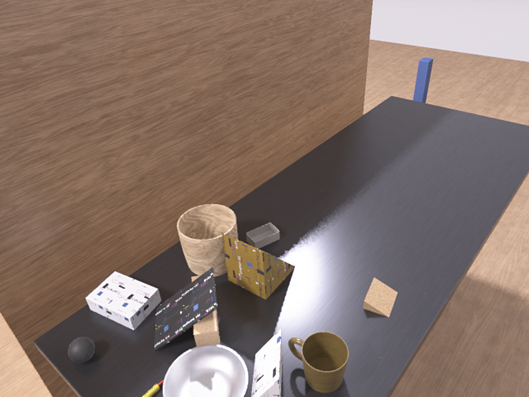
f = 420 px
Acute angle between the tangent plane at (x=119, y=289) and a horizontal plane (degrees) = 0
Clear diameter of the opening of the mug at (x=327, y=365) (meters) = 0.07
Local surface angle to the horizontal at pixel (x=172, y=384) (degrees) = 48
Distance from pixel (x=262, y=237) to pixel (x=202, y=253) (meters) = 0.18
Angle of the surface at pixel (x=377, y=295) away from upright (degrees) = 67
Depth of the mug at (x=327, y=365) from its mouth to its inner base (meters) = 0.06
